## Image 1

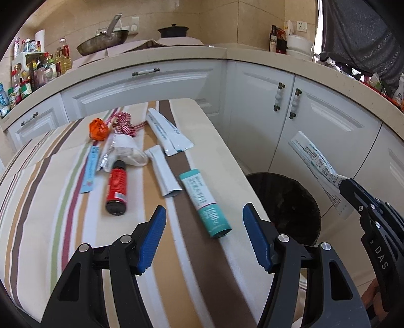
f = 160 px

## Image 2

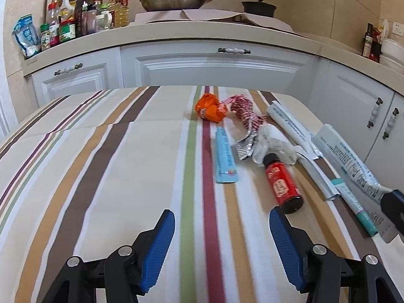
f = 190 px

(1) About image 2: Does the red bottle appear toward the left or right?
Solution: Right.
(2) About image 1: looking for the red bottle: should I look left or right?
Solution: Left.
